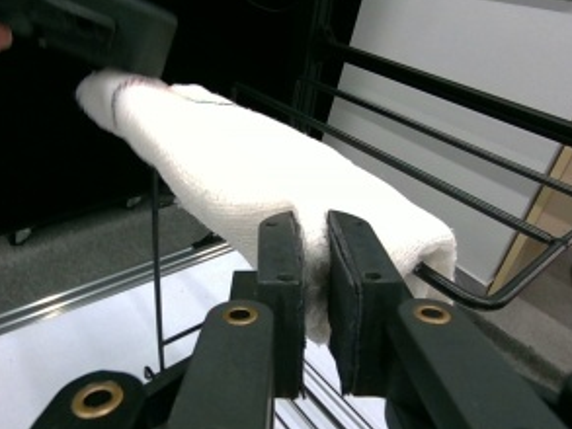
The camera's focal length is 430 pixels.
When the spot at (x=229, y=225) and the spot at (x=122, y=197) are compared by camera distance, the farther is the spot at (x=122, y=197).
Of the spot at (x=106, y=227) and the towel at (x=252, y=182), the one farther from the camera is the spot at (x=106, y=227).
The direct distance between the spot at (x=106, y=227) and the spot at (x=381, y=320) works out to 1669 millimetres.
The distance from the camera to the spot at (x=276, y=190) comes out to 101 millimetres.
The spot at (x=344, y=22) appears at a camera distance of 1322 millimetres.
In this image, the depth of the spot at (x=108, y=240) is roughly 1533 millimetres.
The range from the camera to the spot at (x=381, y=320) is 76 millimetres.
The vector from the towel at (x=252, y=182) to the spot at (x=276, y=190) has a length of 9 millimetres.
